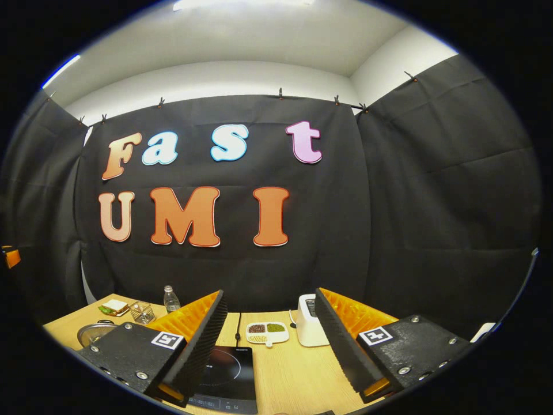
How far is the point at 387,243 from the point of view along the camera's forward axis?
827 millimetres

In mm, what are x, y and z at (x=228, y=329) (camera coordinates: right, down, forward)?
(-185, 564, 575)

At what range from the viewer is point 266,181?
911mm

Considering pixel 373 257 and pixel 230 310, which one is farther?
pixel 373 257

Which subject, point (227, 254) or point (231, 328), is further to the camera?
point (227, 254)

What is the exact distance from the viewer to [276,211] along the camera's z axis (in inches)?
35.42

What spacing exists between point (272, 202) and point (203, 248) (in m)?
0.424

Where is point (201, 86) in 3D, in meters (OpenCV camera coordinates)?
(-0.505, -0.967, 0.938)

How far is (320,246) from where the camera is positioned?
913mm

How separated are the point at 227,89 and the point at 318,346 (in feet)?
5.174

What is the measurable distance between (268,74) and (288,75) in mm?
148

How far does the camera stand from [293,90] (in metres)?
1.003

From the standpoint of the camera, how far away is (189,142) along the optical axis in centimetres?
86.3

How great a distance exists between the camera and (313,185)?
94.2cm

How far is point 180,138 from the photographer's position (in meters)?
0.861

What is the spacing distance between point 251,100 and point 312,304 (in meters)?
1.218

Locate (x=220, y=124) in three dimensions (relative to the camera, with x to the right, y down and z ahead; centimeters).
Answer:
(-30.5, -52.3, 89.7)

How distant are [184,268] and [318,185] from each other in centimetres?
84.3

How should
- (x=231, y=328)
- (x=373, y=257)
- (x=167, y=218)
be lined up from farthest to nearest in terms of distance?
(x=373, y=257), (x=167, y=218), (x=231, y=328)

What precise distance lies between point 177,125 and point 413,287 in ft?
5.178

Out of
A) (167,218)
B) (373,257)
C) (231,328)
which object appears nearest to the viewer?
(231,328)

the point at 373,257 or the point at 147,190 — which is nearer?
the point at 147,190

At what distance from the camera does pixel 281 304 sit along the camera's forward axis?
85.6cm
